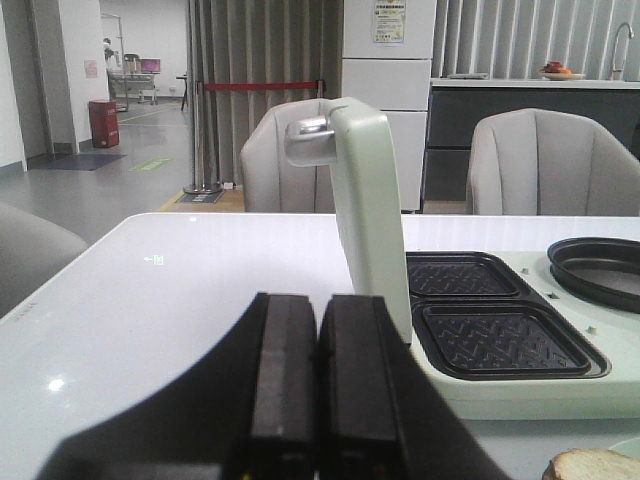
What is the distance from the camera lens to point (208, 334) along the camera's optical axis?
0.529m

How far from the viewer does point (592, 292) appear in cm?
47.3

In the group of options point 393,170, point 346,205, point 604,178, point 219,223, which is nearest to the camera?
point 393,170

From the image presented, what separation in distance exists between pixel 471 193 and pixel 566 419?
95.0 cm

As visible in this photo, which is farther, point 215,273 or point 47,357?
point 215,273

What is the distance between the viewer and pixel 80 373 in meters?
0.458

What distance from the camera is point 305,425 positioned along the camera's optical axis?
7.3 cm

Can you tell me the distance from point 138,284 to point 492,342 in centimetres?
44.8

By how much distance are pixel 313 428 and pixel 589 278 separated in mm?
549

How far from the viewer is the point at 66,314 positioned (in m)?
0.567

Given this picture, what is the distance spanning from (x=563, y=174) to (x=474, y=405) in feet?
3.938

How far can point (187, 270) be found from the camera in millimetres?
691

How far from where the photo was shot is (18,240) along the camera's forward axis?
722mm

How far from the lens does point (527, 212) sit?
139.4 centimetres

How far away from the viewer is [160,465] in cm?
6.0

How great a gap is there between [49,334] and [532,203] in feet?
4.120

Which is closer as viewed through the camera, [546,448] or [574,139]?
[546,448]

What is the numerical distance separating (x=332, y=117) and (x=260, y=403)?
0.976ft

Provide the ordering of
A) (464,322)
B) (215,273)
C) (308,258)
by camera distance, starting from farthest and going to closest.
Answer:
(308,258)
(215,273)
(464,322)

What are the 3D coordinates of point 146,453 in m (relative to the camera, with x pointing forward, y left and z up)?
(0.062, 0.022, -0.030)

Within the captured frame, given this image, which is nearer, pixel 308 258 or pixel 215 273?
pixel 215 273

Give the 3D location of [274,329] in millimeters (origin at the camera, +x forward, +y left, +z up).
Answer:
(98, 9, -22)

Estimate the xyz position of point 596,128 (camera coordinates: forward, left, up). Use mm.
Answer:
(1361, -758, 246)
